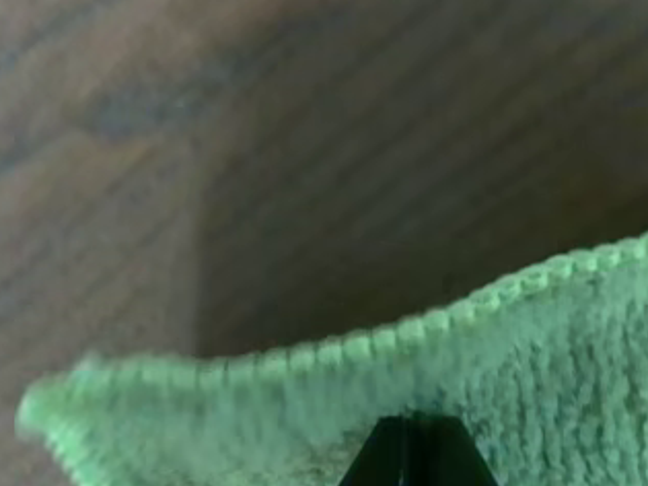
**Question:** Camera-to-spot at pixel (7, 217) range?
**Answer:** 118 mm

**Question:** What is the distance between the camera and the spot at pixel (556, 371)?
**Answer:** 88 mm

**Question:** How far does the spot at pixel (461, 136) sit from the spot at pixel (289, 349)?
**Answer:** 41 mm

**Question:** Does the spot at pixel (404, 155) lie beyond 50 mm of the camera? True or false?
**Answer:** True

